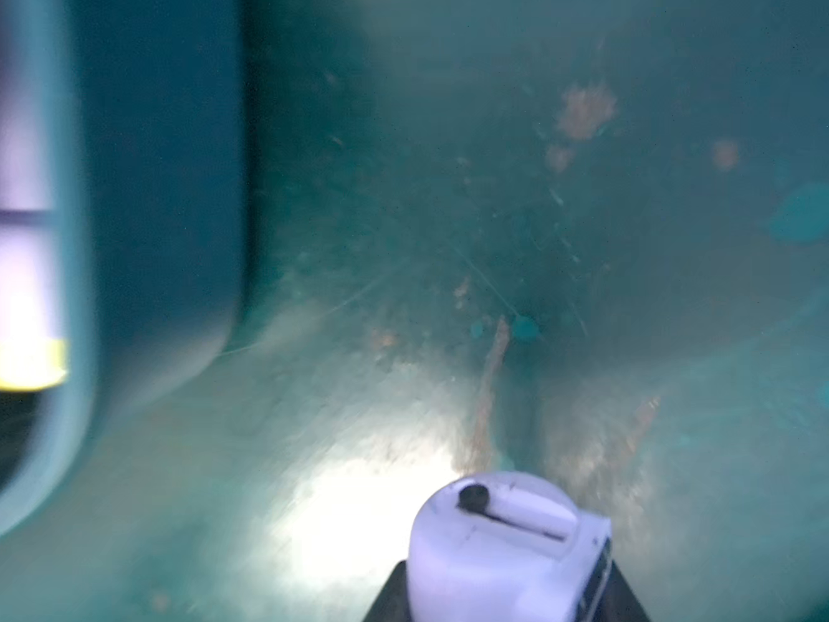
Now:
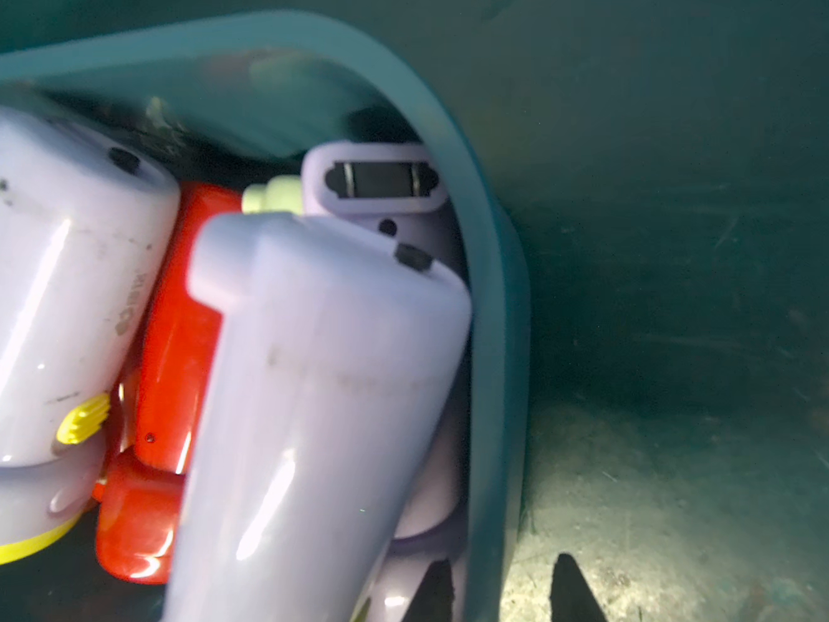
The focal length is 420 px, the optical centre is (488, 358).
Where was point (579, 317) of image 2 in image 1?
[332, 41]
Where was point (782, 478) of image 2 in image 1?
[524, 217]
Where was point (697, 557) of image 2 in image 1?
[455, 304]
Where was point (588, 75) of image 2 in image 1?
out of view
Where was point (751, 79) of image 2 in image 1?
out of view
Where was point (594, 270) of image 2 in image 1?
out of view
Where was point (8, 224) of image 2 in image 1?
out of view
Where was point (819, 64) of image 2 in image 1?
out of view
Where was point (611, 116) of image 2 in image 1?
out of view
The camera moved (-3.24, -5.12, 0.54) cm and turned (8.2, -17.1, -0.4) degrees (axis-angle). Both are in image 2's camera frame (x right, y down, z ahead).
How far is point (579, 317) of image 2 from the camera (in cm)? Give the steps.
In image 1: (332, 41)
Lens distortion: small, but non-square pixels can throw off triangulation
Depth by eye: about 12.5 cm
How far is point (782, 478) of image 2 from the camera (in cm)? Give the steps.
In image 1: (524, 217)
Lens distortion: small, but non-square pixels can throw off triangulation
Depth by eye: about 11.3 cm
